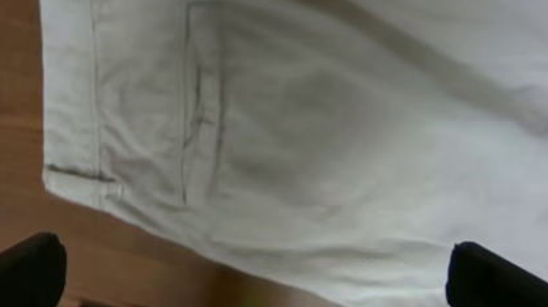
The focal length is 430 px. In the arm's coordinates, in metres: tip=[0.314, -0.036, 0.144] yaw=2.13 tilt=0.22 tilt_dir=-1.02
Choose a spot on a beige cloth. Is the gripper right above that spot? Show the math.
Beige cloth: at (360, 58)
Spot straight below the gripper: (320, 50)
Gap right in the picture ≈ 0.021 m
Gap up in the picture ≈ -0.002 m
Picture right, in the arm's axes = (cos(yaw), sin(yaw)) = (cos(2.13), sin(2.13)) = (-0.531, 0.848)
Picture up, in the arm's axes = (-sin(yaw), cos(yaw)) = (-0.848, -0.531)
Move = gap right × picture right + gap up × picture up = 0.021 × (-0.531, 0.848) + (-0.002) × (-0.848, -0.531) = (-0.009, 0.019) m
New position = tip + move = (0.314, -0.036) + (-0.009, 0.019) = (0.305, -0.017) m
Distance to move = √((-0.009)² + 0.019²) = 0.021 m
Lined up (within 0.02 m)? 0.021 ≥ 0.02, so no
